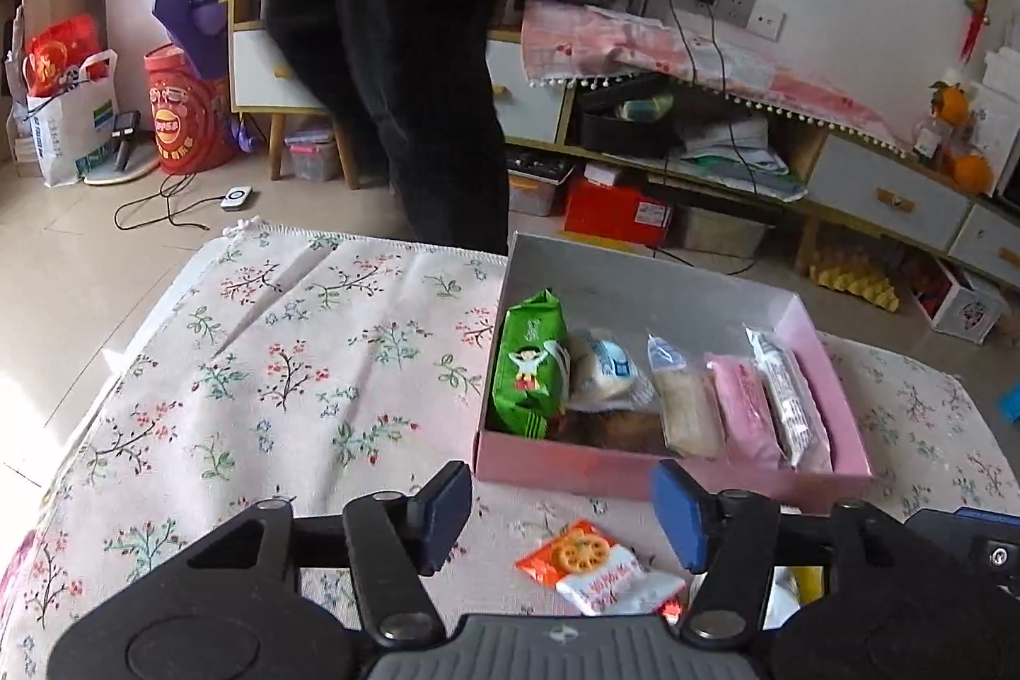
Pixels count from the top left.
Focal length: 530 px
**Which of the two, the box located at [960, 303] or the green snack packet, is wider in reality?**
the box

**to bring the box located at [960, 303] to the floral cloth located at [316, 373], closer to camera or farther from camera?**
closer

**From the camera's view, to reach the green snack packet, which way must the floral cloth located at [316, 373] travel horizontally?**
right

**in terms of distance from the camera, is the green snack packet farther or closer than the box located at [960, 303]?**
closer

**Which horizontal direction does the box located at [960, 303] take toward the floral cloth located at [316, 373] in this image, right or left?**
left

